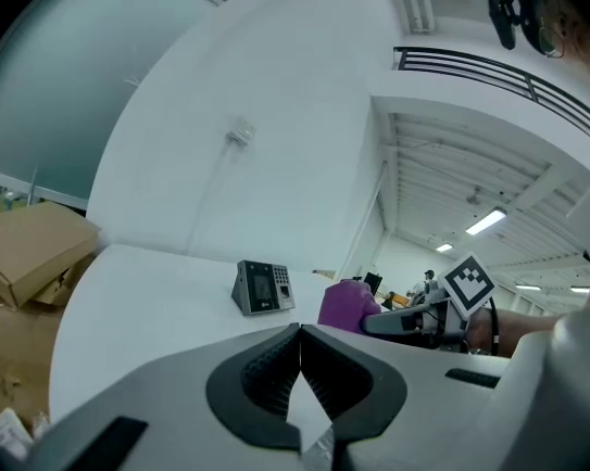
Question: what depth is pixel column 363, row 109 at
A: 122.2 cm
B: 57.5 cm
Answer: A

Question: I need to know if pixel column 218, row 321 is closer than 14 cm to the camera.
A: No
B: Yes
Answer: A

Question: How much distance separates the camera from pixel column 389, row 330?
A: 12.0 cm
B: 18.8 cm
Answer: B

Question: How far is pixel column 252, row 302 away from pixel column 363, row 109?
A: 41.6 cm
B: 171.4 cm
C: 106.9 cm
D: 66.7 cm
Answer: B

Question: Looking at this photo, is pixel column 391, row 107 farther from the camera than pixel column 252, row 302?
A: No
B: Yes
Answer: B

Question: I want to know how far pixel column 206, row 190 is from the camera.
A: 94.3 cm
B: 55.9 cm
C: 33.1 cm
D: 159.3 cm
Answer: B

